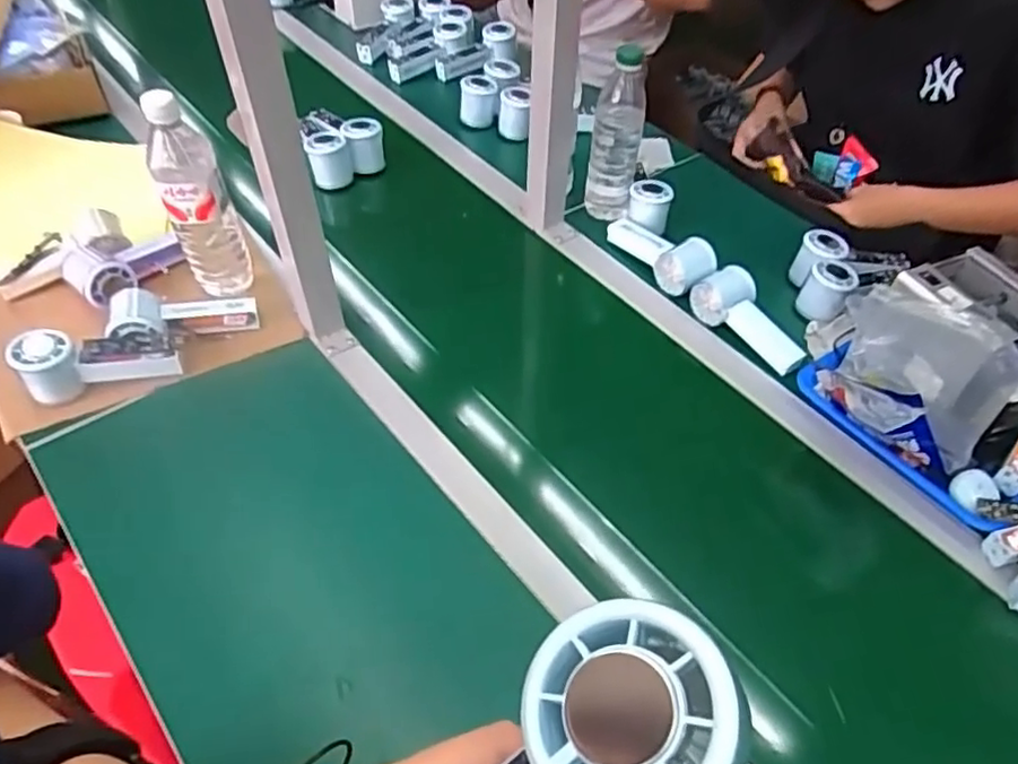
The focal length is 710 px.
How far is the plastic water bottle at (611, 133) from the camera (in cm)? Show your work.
Endpoints: (630, 43), (604, 223)
Real size ≈ 22.9 cm
Apparent size = √((630 − 604)² + (223 − 43)²) = 182 px
Depth = focal length × real size / apparent size = 710 × 22.9 / 182 = 89.3 cm
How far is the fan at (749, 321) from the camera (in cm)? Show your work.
Endpoints: (710, 273), (784, 377)
Real size ≈ 14.8 cm
Apparent size = √((784 − 710)² + (377 − 273)²) = 128 px
Depth = focal length × real size / apparent size = 710 × 14.8 / 128 = 82.1 cm
